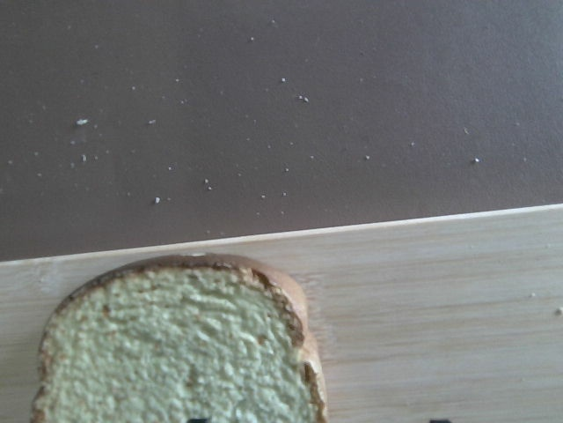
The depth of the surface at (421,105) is 18.2 centimeters.
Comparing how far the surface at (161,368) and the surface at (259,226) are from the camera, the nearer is the surface at (161,368).
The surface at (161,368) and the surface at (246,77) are 12.9 centimeters apart.
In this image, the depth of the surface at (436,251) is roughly 16.4 centimeters.
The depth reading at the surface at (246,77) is 18.7 centimeters.
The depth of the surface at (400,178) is 18.2 centimeters.
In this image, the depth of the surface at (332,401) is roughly 16.6 centimeters.
